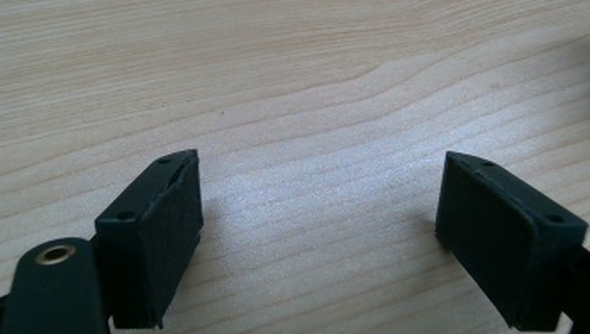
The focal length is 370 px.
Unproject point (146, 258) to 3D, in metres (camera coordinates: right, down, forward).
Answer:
(-0.025, 0.016, 0.063)

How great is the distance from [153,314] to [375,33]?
0.416ft

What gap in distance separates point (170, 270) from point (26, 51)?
0.12m

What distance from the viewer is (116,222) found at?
60 millimetres

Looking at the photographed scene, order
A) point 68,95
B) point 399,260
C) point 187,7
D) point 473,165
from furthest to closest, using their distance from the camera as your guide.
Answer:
point 187,7 > point 68,95 > point 399,260 > point 473,165

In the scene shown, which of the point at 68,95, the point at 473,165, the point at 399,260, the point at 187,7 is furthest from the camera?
the point at 187,7

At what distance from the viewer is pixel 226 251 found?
105 millimetres

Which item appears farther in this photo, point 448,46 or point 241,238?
point 448,46

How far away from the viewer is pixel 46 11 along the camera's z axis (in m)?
0.15

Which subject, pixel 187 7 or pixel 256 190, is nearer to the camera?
pixel 256 190

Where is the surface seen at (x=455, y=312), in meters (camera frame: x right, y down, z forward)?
(0.042, 0.039, 0.099)

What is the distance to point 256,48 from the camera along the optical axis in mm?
140

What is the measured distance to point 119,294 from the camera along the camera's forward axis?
6.4 centimetres

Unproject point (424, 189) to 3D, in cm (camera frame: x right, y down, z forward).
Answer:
(4.0, 0.7, 11.6)

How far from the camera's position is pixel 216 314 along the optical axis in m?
0.10

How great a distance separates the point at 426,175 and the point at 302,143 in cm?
4.1

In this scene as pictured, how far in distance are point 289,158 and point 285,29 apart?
0.191 ft

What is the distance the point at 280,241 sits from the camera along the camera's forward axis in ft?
0.35

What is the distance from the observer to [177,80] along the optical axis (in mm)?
132

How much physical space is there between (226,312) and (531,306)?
0.07m

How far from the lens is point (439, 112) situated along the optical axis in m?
0.13

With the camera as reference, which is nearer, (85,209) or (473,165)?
(473,165)

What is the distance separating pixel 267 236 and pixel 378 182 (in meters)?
0.04
